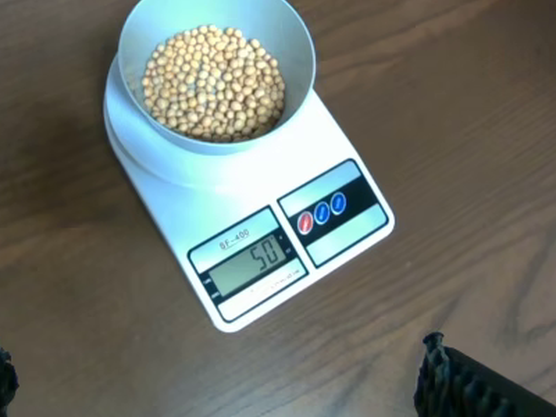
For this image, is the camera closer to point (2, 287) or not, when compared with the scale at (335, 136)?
yes

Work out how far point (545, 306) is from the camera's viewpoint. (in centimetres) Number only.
36.4

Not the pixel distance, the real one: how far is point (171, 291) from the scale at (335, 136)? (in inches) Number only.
6.4

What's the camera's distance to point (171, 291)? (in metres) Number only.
0.304

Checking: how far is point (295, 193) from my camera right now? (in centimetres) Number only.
32.2

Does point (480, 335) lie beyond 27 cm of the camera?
yes

